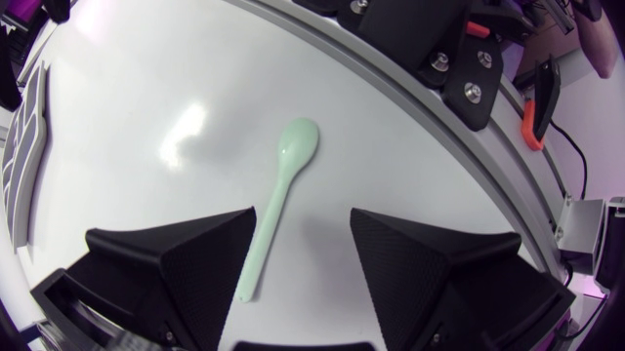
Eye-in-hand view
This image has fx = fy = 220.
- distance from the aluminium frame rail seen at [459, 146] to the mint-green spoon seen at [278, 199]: 0.135 metres.
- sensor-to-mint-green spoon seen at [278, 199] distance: 0.145 metres.
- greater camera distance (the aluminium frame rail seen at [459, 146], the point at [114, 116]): The point at [114, 116].
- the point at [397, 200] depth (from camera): 0.143 metres.
